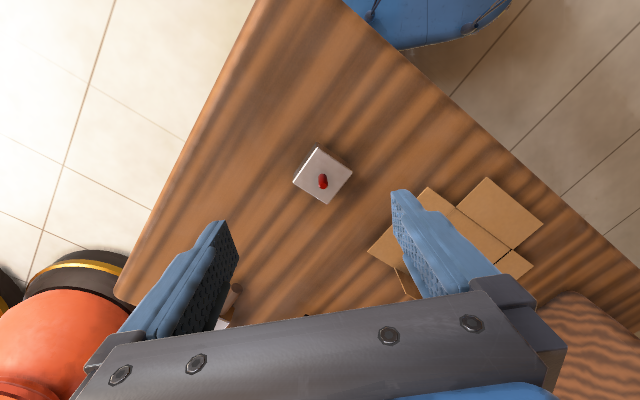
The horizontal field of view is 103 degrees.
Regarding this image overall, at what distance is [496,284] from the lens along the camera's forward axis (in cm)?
7.3

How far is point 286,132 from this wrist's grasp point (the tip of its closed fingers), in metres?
0.227

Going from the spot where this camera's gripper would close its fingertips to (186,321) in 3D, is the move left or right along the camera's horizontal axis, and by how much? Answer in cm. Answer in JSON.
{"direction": "left", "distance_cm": 4.6}

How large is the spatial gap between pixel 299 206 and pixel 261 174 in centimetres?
7.5

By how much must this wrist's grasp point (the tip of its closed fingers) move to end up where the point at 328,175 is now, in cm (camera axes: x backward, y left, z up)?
(-18.7, -1.6, 4.8)

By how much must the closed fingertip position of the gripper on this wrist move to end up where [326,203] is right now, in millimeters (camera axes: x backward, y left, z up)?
(-204, -14, 11)

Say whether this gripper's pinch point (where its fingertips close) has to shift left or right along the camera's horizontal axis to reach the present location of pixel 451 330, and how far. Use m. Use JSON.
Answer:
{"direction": "right", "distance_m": 0.033}

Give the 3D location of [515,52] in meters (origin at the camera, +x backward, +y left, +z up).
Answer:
(-1.001, -0.759, 0.573)

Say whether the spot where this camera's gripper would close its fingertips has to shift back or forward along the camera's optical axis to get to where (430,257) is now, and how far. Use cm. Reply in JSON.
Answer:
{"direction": "back", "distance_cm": 6.1}

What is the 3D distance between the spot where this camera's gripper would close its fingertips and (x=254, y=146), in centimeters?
23.8

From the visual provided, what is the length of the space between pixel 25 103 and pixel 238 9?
93.6 cm

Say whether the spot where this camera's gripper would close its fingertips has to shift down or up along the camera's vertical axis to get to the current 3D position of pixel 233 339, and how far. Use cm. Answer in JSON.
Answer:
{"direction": "down", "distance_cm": 1.8}

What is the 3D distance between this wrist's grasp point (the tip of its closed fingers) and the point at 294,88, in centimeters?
23.5

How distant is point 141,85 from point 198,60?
25.3 cm

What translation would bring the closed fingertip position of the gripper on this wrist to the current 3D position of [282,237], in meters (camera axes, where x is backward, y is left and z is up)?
(-0.266, 0.056, -0.046)

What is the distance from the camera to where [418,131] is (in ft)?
1.160

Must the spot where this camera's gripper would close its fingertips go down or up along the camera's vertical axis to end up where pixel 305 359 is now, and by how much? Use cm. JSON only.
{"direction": "down", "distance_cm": 1.8}

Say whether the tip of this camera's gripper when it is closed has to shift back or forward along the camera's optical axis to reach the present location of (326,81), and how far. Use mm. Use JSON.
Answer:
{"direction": "forward", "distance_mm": 171}

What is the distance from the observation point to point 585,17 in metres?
0.959

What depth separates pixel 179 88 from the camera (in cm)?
102.0
